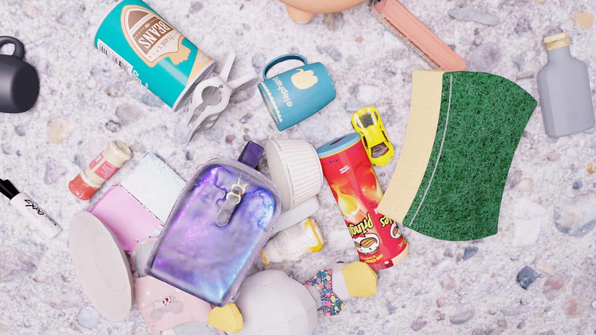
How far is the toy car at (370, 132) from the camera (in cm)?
70.9
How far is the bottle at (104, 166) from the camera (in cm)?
69.2
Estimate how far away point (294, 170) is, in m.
0.647
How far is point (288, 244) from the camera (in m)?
0.690
